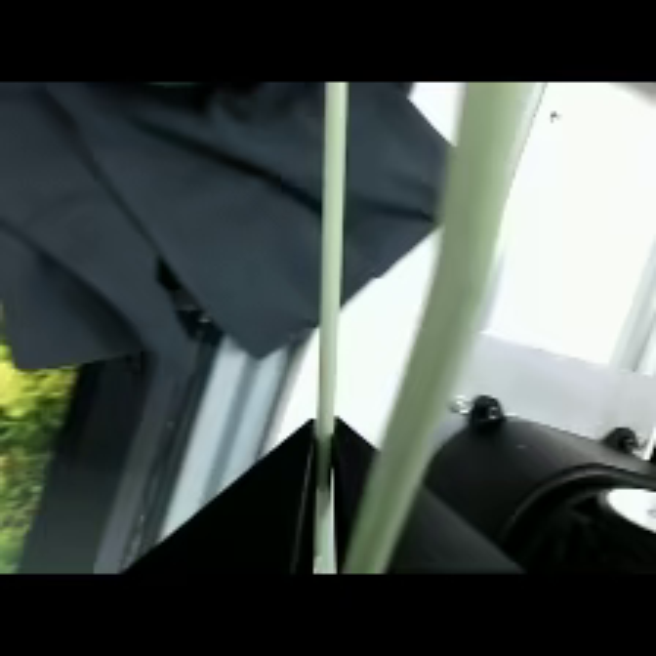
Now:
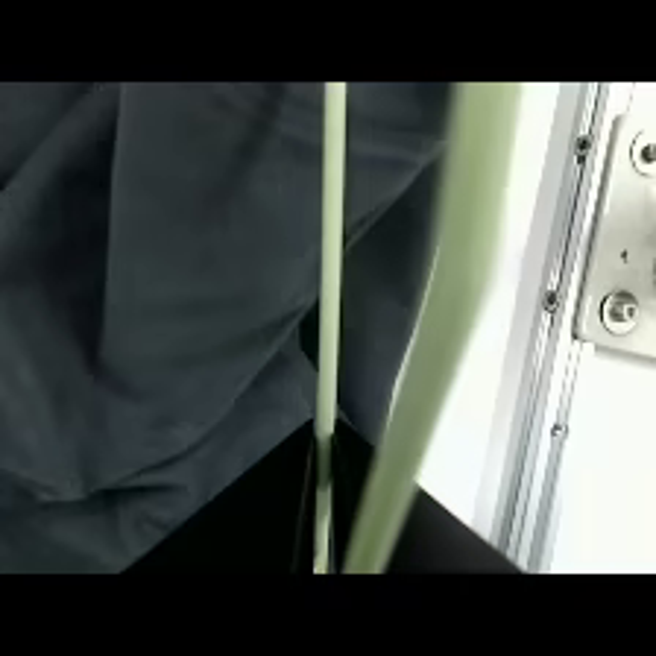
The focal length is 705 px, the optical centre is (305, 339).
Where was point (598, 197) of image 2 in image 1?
out of view
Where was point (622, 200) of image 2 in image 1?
out of view
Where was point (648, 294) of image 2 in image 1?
out of view
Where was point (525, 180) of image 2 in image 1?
out of view
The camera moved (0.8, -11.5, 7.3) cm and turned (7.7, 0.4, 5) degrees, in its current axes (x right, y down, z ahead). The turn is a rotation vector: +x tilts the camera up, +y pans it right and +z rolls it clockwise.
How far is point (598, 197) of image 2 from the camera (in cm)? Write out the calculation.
Same point in image 1: out of view, so can't triangulate
Depth by eye ≈ 30.0 cm
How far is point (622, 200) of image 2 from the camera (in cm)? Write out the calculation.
Same point in image 1: out of view, so can't triangulate
Depth by eye ≈ 29.9 cm
